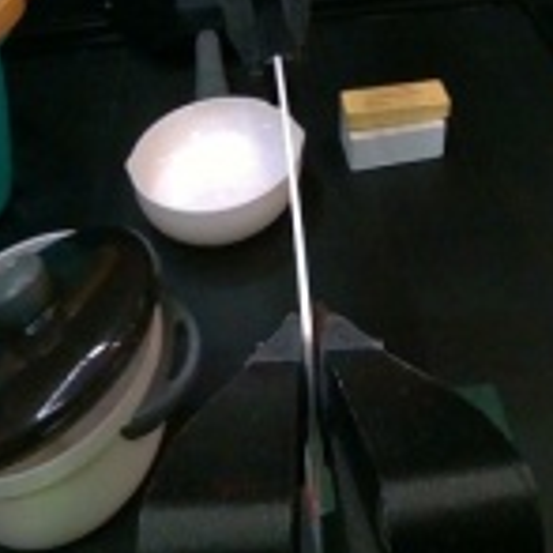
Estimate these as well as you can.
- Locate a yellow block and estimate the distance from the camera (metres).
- column 393, row 114, 0.33 m
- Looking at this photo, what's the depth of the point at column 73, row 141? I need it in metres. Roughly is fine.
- 0.38 m
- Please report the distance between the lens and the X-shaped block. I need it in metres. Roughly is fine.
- Not found
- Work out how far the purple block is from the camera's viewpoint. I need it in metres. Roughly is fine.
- No purple block in this image
